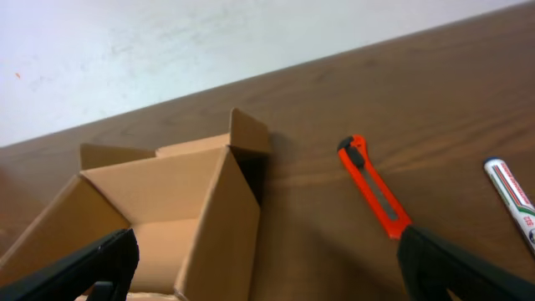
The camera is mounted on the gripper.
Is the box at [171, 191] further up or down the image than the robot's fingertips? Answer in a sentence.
The box at [171, 191] is further up in the image.
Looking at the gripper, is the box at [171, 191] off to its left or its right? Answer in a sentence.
The side of the gripper that the box is on is the left.
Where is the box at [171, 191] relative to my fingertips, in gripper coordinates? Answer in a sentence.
The gripper should go 108 millimeters to the left, 101 millimeters down and 188 millimeters forward.
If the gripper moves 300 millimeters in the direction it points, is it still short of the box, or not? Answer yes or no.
No.
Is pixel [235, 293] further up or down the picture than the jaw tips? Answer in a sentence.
In the picture, pixel [235, 293] appears further down.
